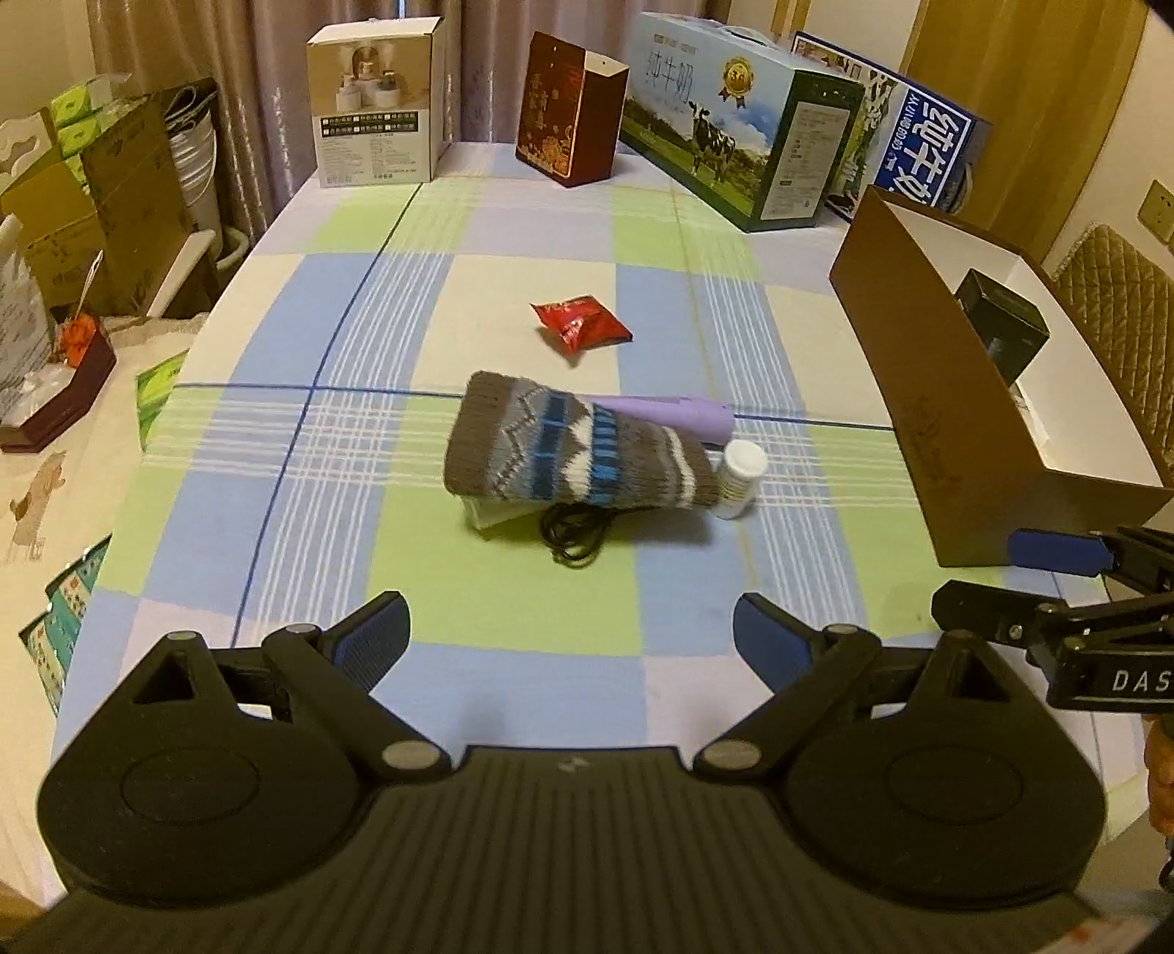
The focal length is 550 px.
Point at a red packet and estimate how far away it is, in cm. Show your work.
Pixel: (584, 323)
Edge pixels: (577, 296), (587, 350)
Span in the image = √((587 − 577)² + (350 − 296)²) = 55 px
Physical span ≈ 4.0 cm
Distance from the camera = focal length × physical span / span in the image = 550 × 4.0 / 55 = 40.0 cm
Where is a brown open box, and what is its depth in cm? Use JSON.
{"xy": [947, 412], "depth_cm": 32.0}
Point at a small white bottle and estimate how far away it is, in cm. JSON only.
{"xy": [739, 478], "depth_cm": 29.3}
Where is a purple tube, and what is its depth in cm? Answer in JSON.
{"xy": [672, 419], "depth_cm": 33.8}
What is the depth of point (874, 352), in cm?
42.4
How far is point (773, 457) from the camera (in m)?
0.358
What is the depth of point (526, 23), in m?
1.023
